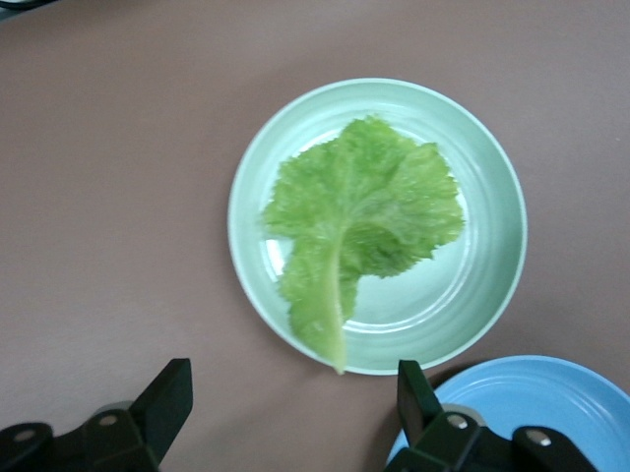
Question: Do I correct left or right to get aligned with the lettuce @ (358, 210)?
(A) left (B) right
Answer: (B) right

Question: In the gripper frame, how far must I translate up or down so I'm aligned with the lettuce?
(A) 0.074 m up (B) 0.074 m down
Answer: (A) 0.074 m up

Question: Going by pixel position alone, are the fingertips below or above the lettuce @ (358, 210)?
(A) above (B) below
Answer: (B) below

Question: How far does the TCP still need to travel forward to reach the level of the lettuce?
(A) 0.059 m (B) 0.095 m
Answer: (B) 0.095 m

